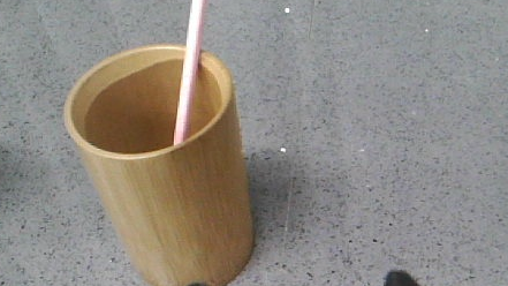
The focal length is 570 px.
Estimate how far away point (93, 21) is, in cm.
54.2
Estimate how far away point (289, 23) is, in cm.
53.3
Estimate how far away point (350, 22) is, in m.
0.532
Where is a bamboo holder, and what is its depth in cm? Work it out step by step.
Pixel: (176, 201)
Edges: (92, 182), (243, 158)
Apparent size = √((243 - 92)² + (182 - 158)²) = 153 px
Physical size ≈ 7.3 cm
Distance = focal length × physical size / apparent size = 570 × 7.3 / 153 = 27.2 cm
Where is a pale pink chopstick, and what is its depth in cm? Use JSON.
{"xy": [195, 39], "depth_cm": 28.9}
